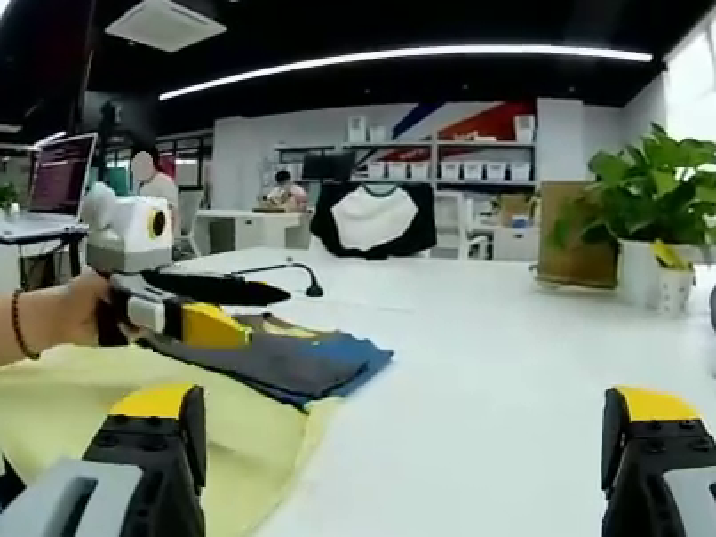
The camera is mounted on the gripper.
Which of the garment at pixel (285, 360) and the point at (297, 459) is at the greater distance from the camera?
the garment at pixel (285, 360)
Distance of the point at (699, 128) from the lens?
7.1ft
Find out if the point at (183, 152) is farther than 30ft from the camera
no
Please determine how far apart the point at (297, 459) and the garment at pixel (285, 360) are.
0.6ft
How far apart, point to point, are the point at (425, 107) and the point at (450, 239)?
11.1ft
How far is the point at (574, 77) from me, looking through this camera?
13.1ft
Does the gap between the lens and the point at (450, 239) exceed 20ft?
no
